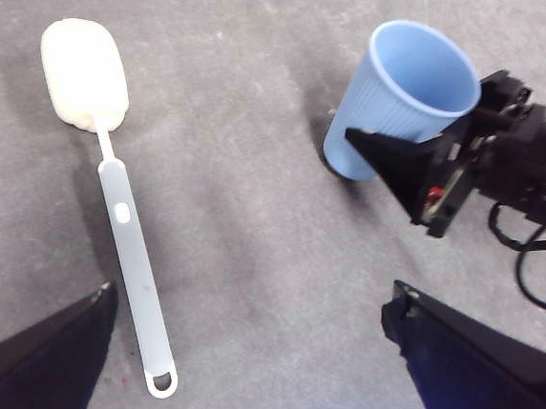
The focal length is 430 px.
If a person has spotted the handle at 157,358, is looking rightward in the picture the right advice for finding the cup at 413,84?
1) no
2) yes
2
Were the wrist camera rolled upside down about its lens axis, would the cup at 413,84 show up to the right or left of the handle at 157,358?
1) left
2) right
1
